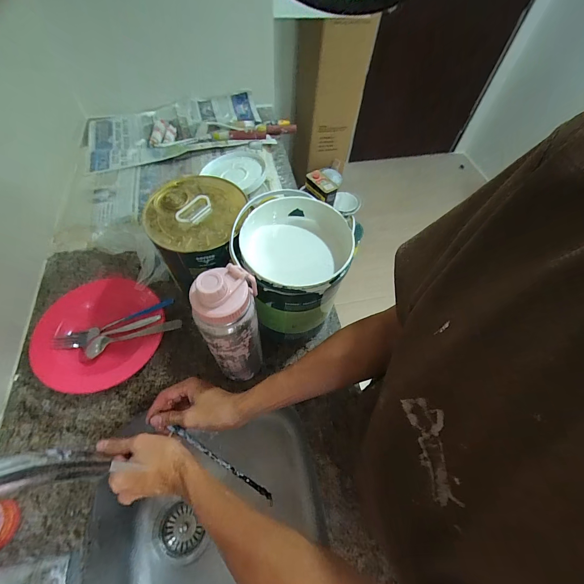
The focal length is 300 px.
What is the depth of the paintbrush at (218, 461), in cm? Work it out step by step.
Opposite edges: (170, 426), (272, 496)
True size parallel to the image plane ~ 19.9 cm
Size in pixels = sqrt((272 - 170)**2 + (496 - 426)**2) = 124 px
Distance from the camera = focal length * true size / size in pixels = 300 * 19.9 / 124 = 48.1 cm
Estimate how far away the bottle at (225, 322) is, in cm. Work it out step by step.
Opposite edges: (229, 264), (239, 381)
True size parallel to the image plane ~ 16.1 cm
Size in pixels = sqrt((239 - 229)**2 + (381 - 264)**2) = 117 px
Distance from the camera = focal length * true size / size in pixels = 300 * 16.1 / 117 = 41.3 cm
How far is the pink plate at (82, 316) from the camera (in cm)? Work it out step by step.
Opposite edges: (30, 338), (162, 338)
True size parallel to the image plane ~ 24.4 cm
Size in pixels = 162 - 30 = 132 px
Distance from the camera = focal length * true size / size in pixels = 300 * 24.4 / 132 = 55.5 cm
